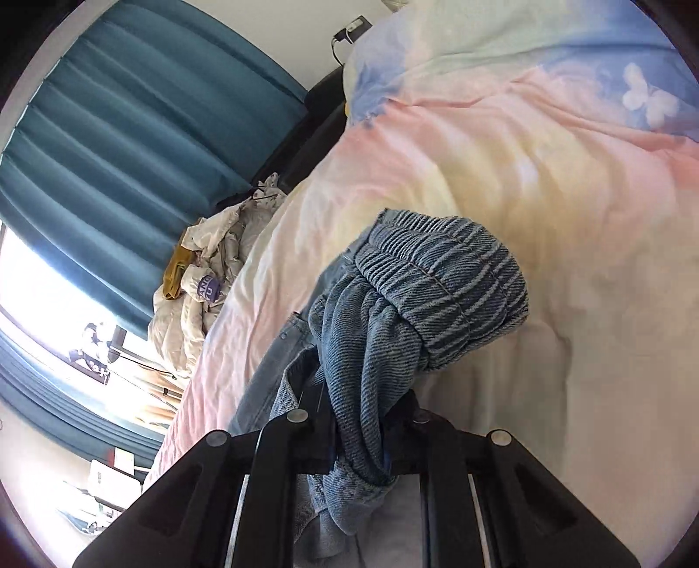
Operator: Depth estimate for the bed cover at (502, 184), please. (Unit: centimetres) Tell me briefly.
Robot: Seen from the camera, the bed cover at (502, 184) lies at a depth of 22 centimetres.
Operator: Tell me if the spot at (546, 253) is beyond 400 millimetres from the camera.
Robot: no
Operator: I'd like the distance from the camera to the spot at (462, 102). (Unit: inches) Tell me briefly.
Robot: The spot at (462, 102) appears at a camera distance of 12 inches.
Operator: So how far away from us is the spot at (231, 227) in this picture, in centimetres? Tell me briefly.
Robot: The spot at (231, 227) sits 92 centimetres from the camera.
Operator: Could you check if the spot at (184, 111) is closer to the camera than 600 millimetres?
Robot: no
